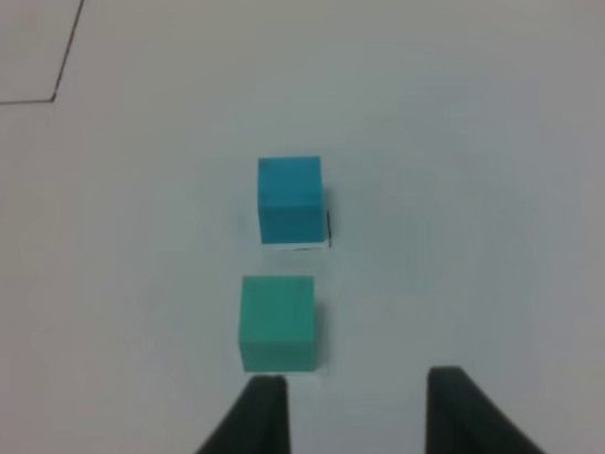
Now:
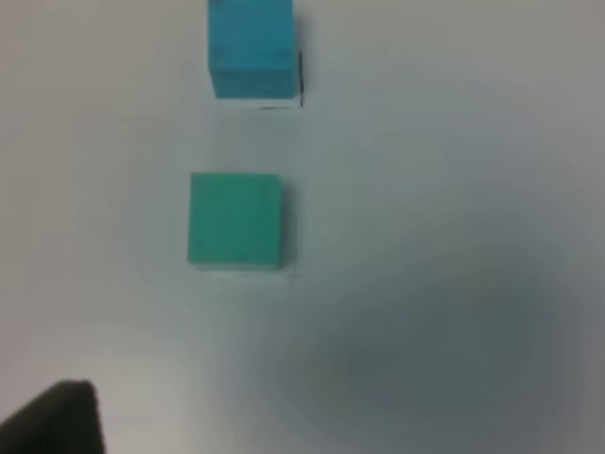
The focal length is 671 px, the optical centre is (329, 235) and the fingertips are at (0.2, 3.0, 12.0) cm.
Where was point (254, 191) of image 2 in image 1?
[293, 287]
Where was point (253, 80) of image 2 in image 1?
[291, 218]
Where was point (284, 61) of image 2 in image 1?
[313, 200]
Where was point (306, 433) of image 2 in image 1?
out of view
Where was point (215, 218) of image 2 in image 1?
[261, 308]
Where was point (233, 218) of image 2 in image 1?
[276, 307]
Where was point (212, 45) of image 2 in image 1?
[260, 194]
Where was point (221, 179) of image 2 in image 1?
[266, 279]
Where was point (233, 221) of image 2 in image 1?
[276, 309]
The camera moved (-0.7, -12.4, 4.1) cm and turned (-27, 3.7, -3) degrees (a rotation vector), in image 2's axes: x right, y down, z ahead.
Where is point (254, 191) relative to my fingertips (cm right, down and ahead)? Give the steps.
Match in image 1: (293, 287)
Lens distortion: small
With the camera's turn undone = (293, 287) rotated by (27, -3.7, 3) degrees = (250, -48)
Parallax in y = -48 - 191 = -239 px
Pixels from centre = -48 - 235 = -283 px
Depth = (focal length × move down - pixels from centre × move ahead) / parallax = (671 × (-12.4) - (-283) × 4.1) / (-239) = (-8320.4 - (-1160.3)) / (-239) = -7160.1 / (-239) = 30.0 cm
Right of the camera = (x - centre x) × depth / focal length = (254 - 329) × 30.0 / 671 = -3.4 cm
Down from the camera = (y - centre y) × depth / focal length = (191 - 235) × 30.0 / 671 = -2.0 cm
Offset = (right, down, depth) - fingertips = (-3.4, -2.0, 30.0) - (0.2, 3.0, 12.0) = (-3.6, -5.0, 18.0) cm
Would the fingertips close on that exact spot? no
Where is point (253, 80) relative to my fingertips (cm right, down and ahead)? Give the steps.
Match in image 1: (291, 218)
Lens distortion: small
With the camera's turn undone = (291, 218) rotated by (27, -3.7, 3) degrees = (248, -134)
Parallax in y = -134 - 80 = -214 px
Pixels from centre = -134 - 235 = -369 px
Depth = (focal length × move down - pixels from centre × move ahead) / parallax = (671 × (-12.4) - (-369) × 4.1) / (-214) = (-8320.4 - (-1512.9)) / (-214) = -6807.5 / (-214) = 31.8 cm
Right of the camera = (x - centre x) × depth / focal length = (253 - 329) × 31.8 / 671 = -3.6 cm
Down from the camera = (y - centre y) × depth / focal length = (80 - 235) × 31.8 / 671 = -7.3 cm
Offset = (right, down, depth) - fingertips = (-3.6, -7.3, 31.8) - (0.2, 3.0, 12.0) = (-3.8, -10.3, 19.8) cm
Would the fingertips close on that exact spot? no
